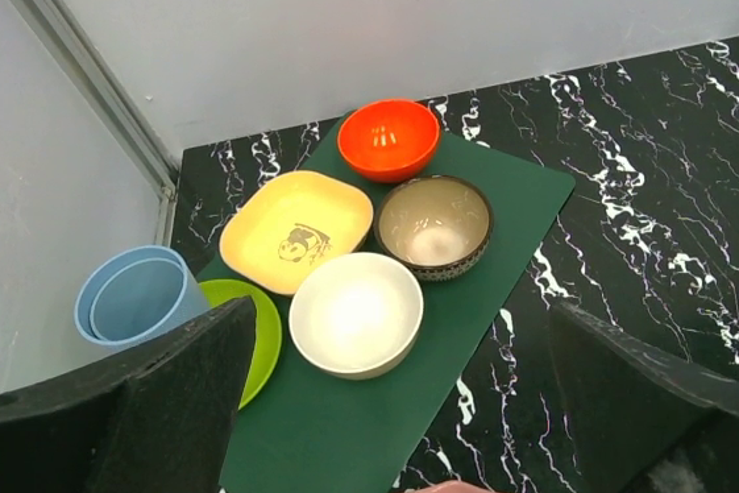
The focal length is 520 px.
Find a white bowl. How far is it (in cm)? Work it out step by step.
Location: (356, 313)
Endpoints: (328, 370), (385, 256)
Size in the image = sqrt((385 - 328)**2 + (370 - 256)**2) = 127 px
Real size ~ 11.1 cm
Distance = focal length * real size / size in the image = 520 * 11.1 / 127 = 45.4 cm
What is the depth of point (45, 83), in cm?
49.5
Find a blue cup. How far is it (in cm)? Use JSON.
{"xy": [142, 293], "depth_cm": 42.7}
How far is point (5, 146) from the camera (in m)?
0.427
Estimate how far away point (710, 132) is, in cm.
58.7
